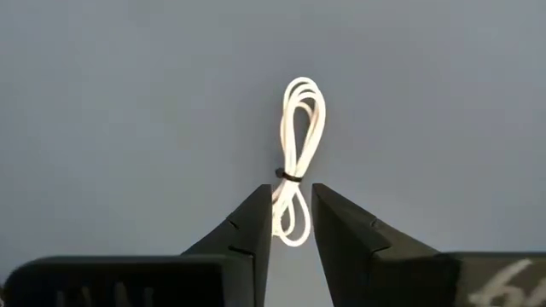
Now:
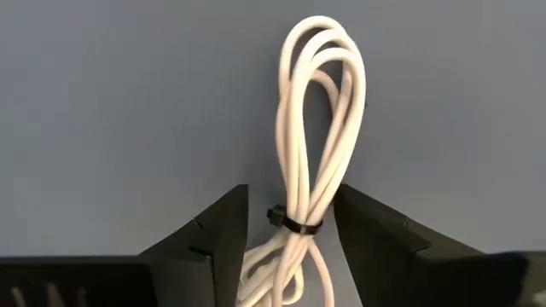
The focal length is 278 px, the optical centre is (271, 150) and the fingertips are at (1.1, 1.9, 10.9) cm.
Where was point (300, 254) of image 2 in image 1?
[291, 193]
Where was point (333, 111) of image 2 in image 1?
[310, 120]
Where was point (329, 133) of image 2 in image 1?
[307, 129]
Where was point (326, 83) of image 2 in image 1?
[305, 107]
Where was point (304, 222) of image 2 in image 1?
[293, 174]
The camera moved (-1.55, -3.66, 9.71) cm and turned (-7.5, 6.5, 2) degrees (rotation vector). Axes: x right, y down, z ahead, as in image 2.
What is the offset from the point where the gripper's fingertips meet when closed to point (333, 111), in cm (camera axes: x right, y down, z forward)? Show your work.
In image 1: (310, 120)
Lens distortion: small
Without the rotation = (310, 120) rotated by (7.5, -6.5, -2) degrees = (277, 82)
Disparity in x = 277 − 333 = -56 px
Pixels from centre = 277 − 271 = 6 px
Depth = (focal length × move right − pixels from centre × move ahead) ÷ disparity = (278 × (-1.55) − 6 × 9.71) ÷ (-56) = (-430.9 − 58.26) ÷ (-56) = -489.16 ÷ (-56) = 8.7 cm
Right of the camera = (x − centre x) × depth ÷ focal length = (333 − 271) × 8.7 ÷ 278 = 1.9 cm
Down from the camera = (y − centre y) × depth ÷ focal length = (111 − 150) × 8.7 ÷ 278 = -1.2 cm
From the fingertips = (right, down, depth) − fingertips = (1.9, -1.2, 8.7) − (1.1, 1.9, 10.9) = (0.8, -3.1, -2.2) cm
Between the fingers? no
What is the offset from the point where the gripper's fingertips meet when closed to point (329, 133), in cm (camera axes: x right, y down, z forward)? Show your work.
In image 1: (307, 129)
Lens distortion: small
Without the rotation = (307, 129) rotated by (7.5, -6.5, -2) degrees = (274, 91)
Disparity in x = 274 − 329 = -55 px
Pixels from centre = 274 − 271 = 3 px
Depth = (focal length × move right − pixels from centre × move ahead) ÷ disparity = (278 × (-1.55) − 3 × 9.71) ÷ (-55) = (-430.9 − 29.13) ÷ (-55) = -460.03 ÷ (-55) = 8.4 cm
Right of the camera = (x − centre x) × depth ÷ focal length = (329 − 271) × 8.4 ÷ 278 = 1.8 cm
Down from the camera = (y − centre y) × depth ÷ focal length = (133 − 150) × 8.4 ÷ 278 = -0.5 cm
From the fingertips = (right, down, depth) − fingertips = (1.8, -0.5, 8.4) − (1.1, 1.9, 10.9) = (0.7, -2.4, -2.5) cm
Between the fingers? no
